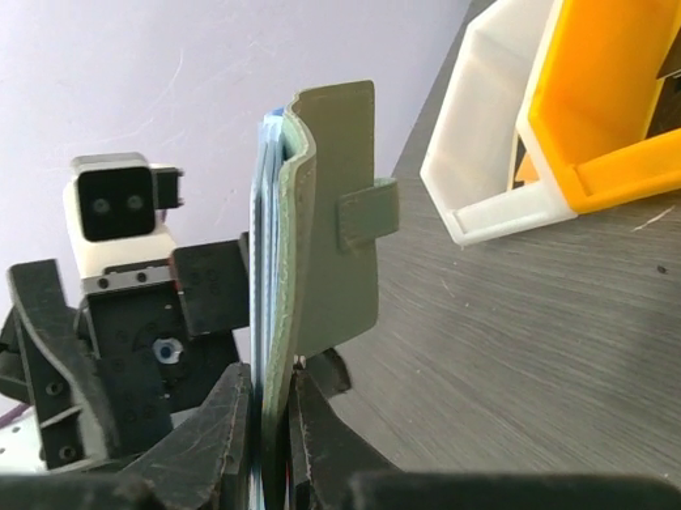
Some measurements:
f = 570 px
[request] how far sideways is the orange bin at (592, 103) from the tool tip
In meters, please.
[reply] 0.187 to the right
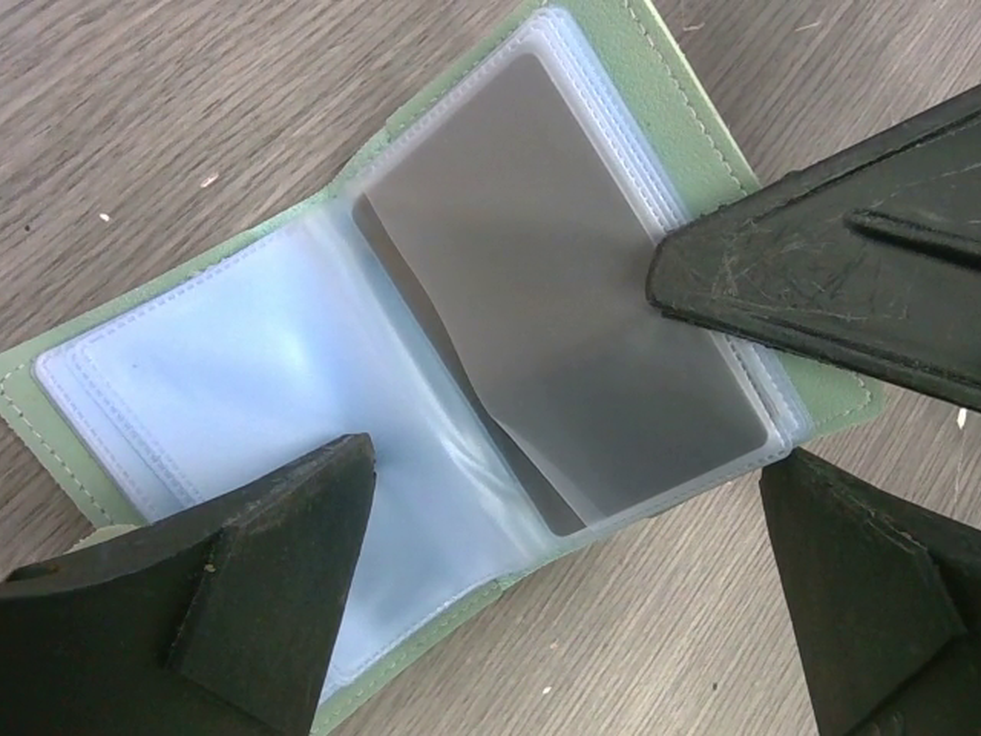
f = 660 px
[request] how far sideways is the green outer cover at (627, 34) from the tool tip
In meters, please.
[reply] 0.013 to the right
